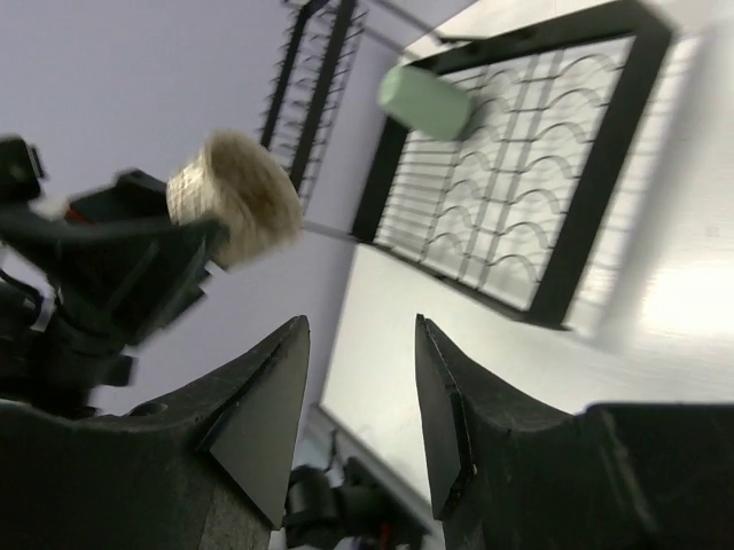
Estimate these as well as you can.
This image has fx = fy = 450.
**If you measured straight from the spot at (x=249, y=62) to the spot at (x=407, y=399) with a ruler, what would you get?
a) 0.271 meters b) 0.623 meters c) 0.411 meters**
b) 0.623 meters

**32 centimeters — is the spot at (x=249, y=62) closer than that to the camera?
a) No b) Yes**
a) No

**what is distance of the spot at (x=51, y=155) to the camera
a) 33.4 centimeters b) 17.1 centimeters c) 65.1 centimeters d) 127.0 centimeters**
c) 65.1 centimeters

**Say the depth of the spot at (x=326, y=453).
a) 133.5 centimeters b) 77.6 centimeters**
b) 77.6 centimeters

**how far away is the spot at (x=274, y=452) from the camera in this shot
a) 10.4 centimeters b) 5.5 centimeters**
a) 10.4 centimeters

